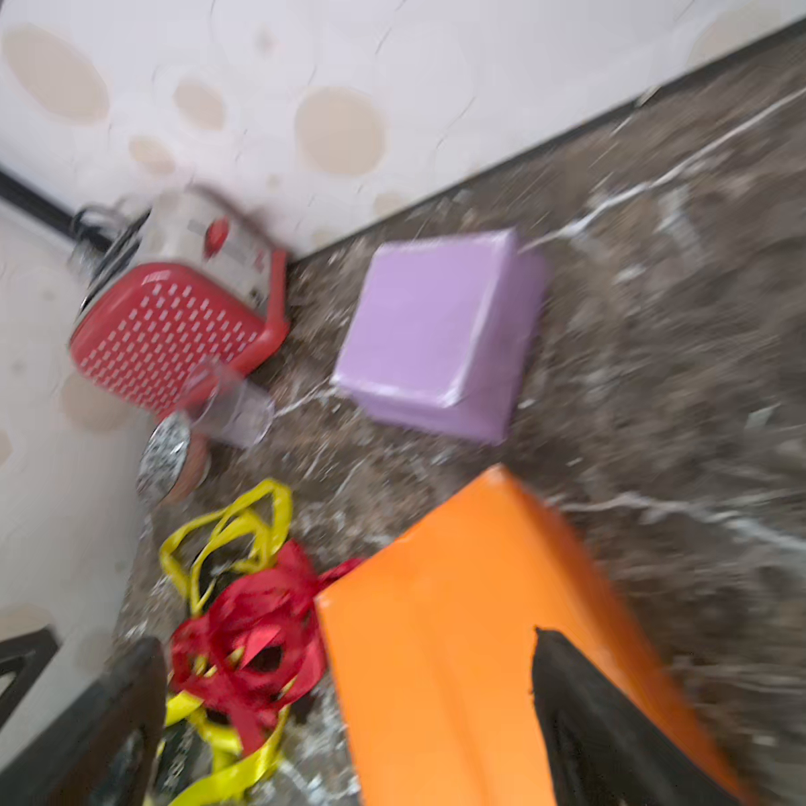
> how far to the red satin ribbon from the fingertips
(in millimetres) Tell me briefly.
My estimate: 369 millimeters.
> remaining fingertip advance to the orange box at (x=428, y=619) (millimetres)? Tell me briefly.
Something like 96 millimeters.
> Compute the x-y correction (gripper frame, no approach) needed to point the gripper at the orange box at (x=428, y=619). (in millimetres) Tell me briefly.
Go 40 millimeters to the right and 107 millimeters down.
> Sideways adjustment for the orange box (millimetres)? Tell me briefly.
Maybe 40 millimeters to the right.
